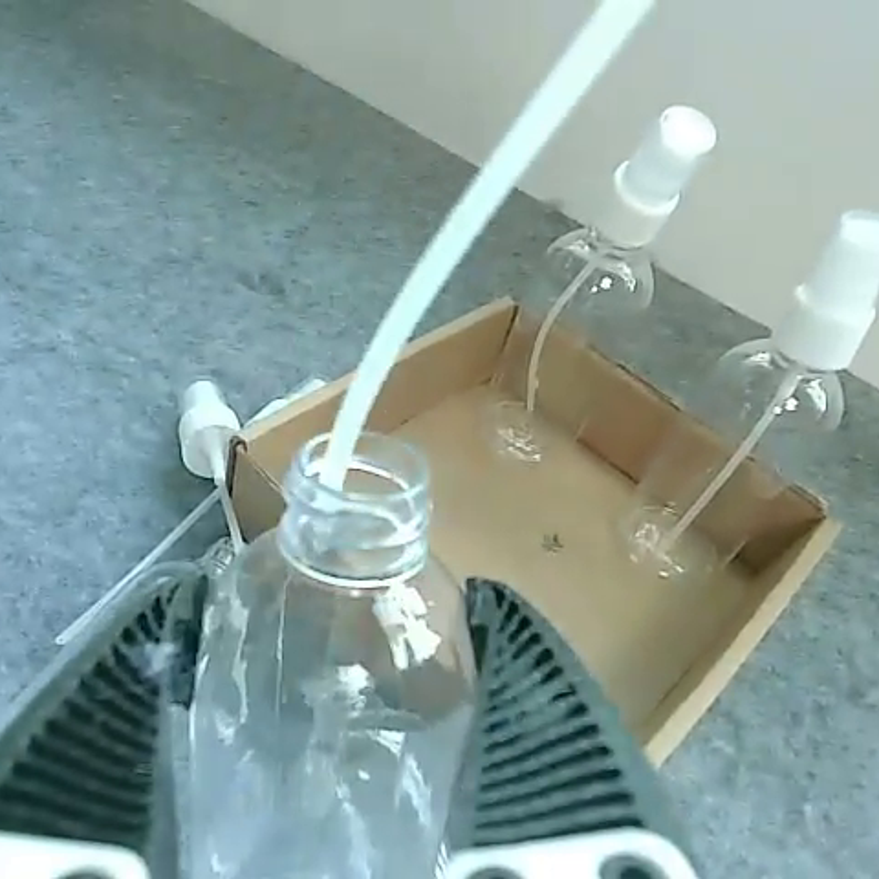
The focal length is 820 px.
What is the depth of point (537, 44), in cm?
46.5
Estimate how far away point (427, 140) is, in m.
0.531
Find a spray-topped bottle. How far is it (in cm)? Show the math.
Position in the image: (771, 394)
Opposite edges: (723, 355), (819, 434)
Size in pixels = √((819 − 723)² + (434 − 355)²) = 124 px
Physical size ≈ 3.7 cm
Distance = focal length × physical size ÷ size in pixels = 820 × 3.7 ÷ 124 = 24.5 cm
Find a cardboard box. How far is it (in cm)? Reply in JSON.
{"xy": [531, 526], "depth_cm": 31.6}
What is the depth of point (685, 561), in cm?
31.2
